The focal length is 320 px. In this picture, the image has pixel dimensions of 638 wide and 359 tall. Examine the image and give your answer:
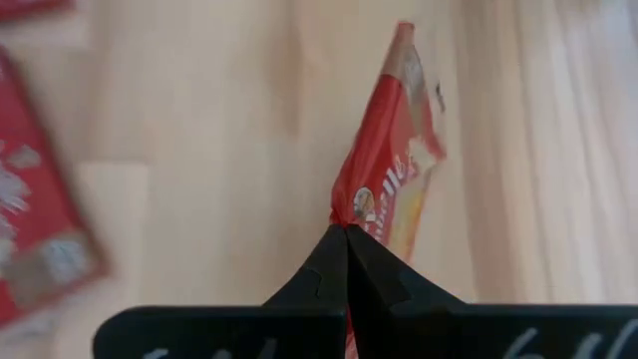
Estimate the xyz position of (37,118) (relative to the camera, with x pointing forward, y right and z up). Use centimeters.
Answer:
(19.8, -17.3, 4.0)

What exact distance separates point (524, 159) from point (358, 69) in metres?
0.130

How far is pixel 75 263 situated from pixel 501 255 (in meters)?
0.253

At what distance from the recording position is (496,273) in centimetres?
20.3

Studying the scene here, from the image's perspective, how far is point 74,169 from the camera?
19.8cm

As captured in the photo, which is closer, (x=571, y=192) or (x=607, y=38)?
(x=571, y=192)

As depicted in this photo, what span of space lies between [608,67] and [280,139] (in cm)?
24.8

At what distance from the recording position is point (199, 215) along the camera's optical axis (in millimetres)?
197

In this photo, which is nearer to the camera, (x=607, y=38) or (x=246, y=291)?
(x=246, y=291)

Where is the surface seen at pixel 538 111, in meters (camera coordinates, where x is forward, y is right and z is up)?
(0.226, 0.158, 0.050)

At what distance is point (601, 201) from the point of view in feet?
0.712

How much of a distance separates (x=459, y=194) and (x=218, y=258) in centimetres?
15.8

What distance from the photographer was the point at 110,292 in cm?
18.6

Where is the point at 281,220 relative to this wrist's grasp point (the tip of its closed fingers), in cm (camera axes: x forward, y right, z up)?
(9.1, -3.2, -0.6)

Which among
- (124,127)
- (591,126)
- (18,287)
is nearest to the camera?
(18,287)

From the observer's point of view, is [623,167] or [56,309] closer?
[56,309]

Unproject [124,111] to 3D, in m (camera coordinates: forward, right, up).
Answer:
(0.206, -0.124, 0.046)

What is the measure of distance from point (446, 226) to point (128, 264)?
0.197 metres

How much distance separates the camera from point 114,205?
19.5cm

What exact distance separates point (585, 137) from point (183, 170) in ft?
0.903

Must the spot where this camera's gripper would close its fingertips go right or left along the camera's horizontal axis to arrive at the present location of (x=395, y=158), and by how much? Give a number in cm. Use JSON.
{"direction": "right", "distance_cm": 2.1}

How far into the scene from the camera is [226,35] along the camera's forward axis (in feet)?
0.725

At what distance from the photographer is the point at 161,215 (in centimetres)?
19.6

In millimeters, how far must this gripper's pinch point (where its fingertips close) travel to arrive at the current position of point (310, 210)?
95

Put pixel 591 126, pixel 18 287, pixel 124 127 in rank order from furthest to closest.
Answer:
1. pixel 591 126
2. pixel 124 127
3. pixel 18 287

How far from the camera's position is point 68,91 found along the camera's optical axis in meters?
0.206

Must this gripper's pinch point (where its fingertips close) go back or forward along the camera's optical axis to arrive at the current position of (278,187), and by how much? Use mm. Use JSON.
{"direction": "forward", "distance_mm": 95}
